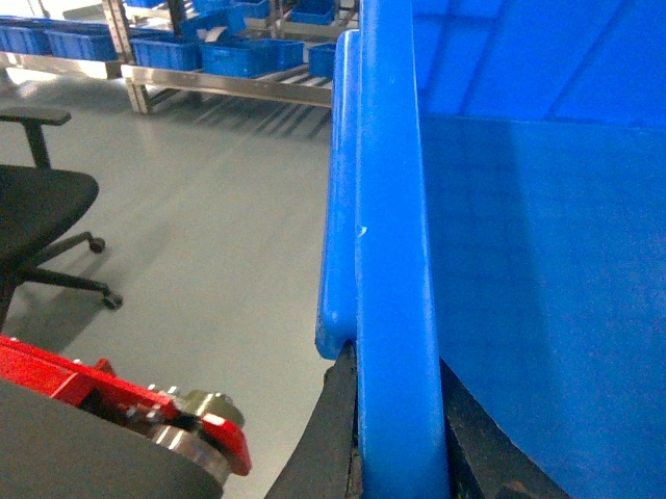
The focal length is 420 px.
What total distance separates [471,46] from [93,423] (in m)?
0.40

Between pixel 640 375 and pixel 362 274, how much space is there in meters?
0.24

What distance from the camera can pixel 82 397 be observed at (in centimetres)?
39.1

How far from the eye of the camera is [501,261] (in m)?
0.27

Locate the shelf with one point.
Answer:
[220,84]

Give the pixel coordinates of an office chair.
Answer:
[42, 218]

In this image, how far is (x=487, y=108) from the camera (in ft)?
0.99

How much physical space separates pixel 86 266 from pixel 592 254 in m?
1.91

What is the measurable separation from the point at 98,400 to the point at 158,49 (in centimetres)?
269.2

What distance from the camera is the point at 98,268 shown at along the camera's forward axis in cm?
172.9

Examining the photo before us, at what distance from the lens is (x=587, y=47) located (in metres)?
0.26

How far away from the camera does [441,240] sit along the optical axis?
0.27 metres

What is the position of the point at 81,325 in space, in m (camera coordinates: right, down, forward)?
(-0.924, 0.242, 1.488)

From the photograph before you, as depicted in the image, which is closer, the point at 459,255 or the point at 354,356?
the point at 354,356

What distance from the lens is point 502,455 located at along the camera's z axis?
0.07 m

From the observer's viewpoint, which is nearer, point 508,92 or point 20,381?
point 508,92

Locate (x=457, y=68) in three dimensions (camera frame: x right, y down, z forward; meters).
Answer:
(0.074, -0.124, 0.275)

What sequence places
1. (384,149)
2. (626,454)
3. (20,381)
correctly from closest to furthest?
(384,149), (626,454), (20,381)

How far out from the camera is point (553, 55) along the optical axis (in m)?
0.27
